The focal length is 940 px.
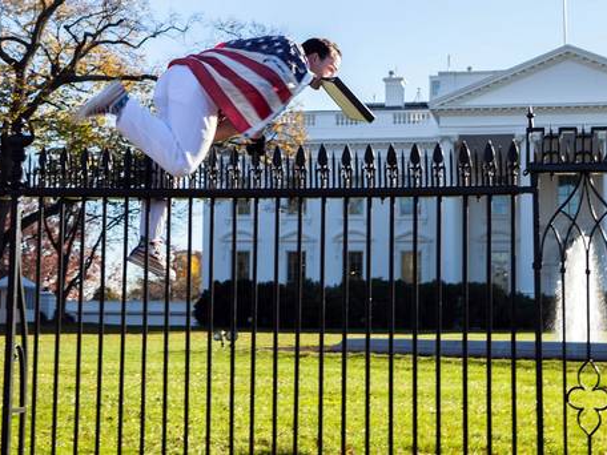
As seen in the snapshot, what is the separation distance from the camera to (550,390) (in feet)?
35.1

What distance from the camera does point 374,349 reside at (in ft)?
53.2

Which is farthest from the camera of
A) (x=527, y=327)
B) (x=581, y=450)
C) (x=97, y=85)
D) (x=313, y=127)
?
(x=313, y=127)

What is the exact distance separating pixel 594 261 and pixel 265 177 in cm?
2688

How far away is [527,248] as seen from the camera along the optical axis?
1627 inches

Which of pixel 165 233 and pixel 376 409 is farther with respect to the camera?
pixel 376 409

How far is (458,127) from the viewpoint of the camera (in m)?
43.7

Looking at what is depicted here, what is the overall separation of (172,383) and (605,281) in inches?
1209

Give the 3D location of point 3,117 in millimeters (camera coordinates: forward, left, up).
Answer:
(21065, 6752, 2470)

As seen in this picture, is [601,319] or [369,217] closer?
[369,217]

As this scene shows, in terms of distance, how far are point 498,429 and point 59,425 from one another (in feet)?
11.7

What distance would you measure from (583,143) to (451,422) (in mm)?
3959

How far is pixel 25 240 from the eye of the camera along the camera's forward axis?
28090mm

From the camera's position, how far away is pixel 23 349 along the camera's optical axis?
16.2ft

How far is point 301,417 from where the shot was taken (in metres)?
8.16

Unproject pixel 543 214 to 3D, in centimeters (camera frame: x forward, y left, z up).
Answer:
(3247, -831, 44)

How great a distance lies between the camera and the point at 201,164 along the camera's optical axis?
4775 millimetres

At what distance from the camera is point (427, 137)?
150 ft

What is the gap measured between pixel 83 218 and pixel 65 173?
259mm

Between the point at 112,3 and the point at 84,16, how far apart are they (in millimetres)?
789

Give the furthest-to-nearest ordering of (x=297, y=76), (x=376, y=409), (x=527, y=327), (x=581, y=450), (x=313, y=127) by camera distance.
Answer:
(x=313, y=127) > (x=527, y=327) > (x=376, y=409) > (x=581, y=450) > (x=297, y=76)

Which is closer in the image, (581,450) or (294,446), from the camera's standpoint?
(294,446)

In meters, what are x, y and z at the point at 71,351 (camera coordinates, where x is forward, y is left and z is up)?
(16.28, 4.04, -2.16)
